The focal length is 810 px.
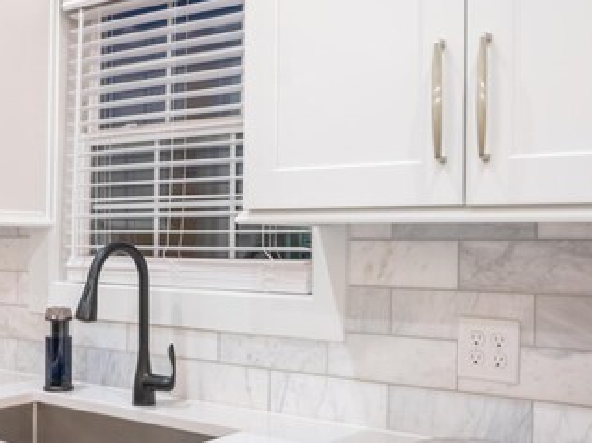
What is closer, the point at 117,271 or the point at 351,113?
the point at 351,113

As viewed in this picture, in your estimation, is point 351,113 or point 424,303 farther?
point 424,303

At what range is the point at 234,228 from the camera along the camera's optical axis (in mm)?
2021

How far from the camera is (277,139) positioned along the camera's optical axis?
149 cm

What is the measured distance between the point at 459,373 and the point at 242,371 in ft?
1.79

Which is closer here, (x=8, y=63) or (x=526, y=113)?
(x=526, y=113)

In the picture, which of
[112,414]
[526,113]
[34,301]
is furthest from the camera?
[34,301]

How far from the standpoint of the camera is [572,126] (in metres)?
1.20

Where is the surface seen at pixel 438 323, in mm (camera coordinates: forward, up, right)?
(1656, -209, 290)

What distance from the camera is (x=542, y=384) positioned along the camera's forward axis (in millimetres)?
1538

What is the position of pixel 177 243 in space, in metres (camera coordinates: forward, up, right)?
(2.14, -0.06, -0.32)

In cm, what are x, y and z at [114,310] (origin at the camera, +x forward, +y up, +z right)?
(215, -24, -49)

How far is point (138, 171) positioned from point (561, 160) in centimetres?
132

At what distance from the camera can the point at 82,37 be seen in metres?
2.32

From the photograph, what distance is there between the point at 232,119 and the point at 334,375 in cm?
69

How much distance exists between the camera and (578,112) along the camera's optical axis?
1.20 m

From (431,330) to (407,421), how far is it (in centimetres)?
20

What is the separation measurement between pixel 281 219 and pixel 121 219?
2.92 feet

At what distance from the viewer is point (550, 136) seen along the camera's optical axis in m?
1.22

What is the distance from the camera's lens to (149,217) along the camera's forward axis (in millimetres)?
2181

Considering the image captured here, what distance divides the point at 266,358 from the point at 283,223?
1.65 ft

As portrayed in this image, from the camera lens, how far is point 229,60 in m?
2.08

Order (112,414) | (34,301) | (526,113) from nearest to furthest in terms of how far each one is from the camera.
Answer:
(526,113) < (112,414) < (34,301)
